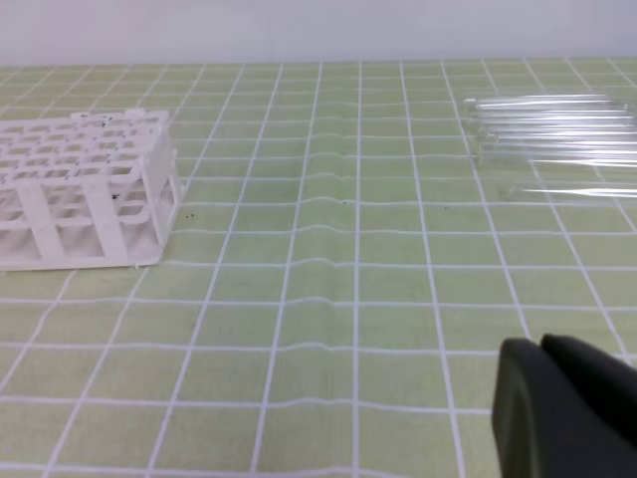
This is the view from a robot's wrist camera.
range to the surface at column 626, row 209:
44.0 centimetres
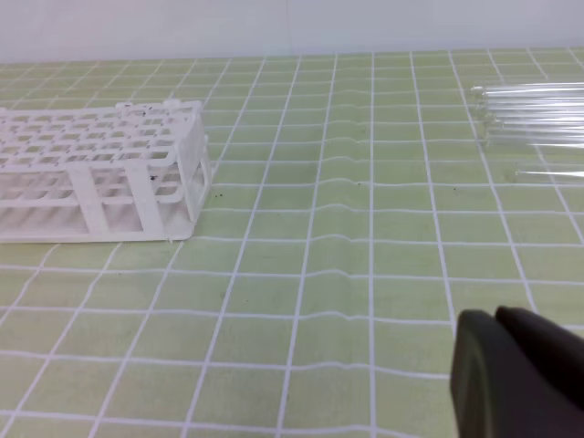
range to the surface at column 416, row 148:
50.6 centimetres
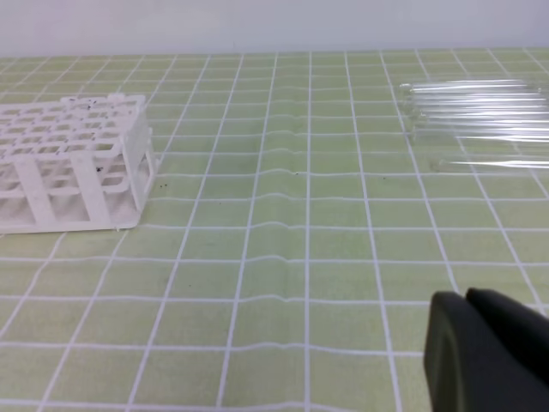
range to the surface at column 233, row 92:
63.0 centimetres
